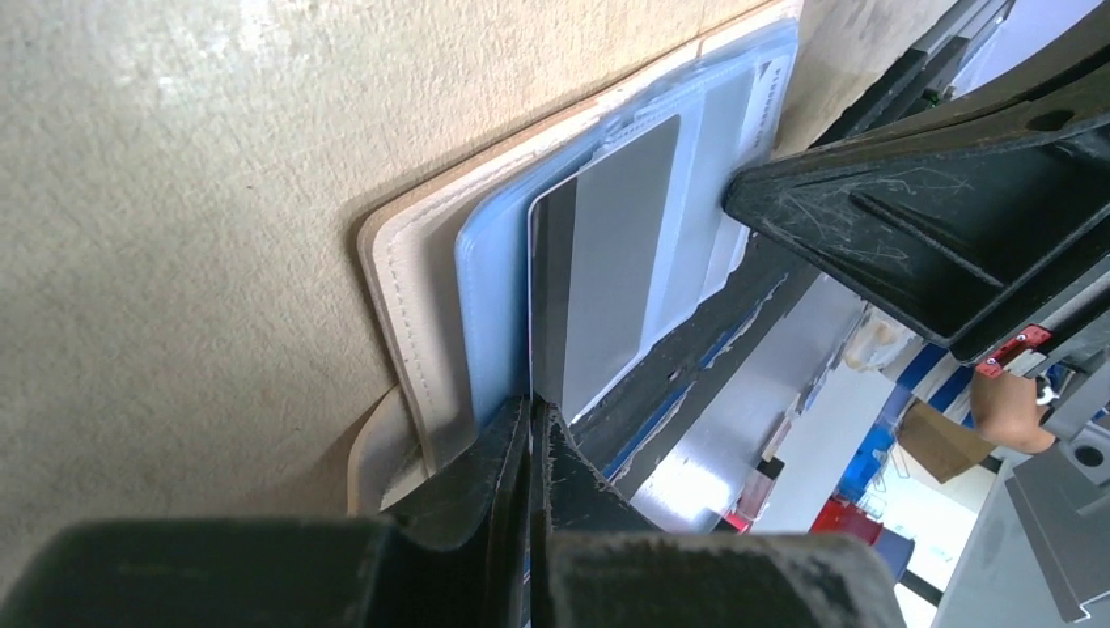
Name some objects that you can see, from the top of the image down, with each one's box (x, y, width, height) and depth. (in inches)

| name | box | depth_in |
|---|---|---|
| beige leather wallet | [357, 0, 445, 472] | 3.7 |
| blue card holder | [454, 20, 343, 405] | 6.1 |
| brown cardboard box | [898, 402, 97, 81] | 98.9 |

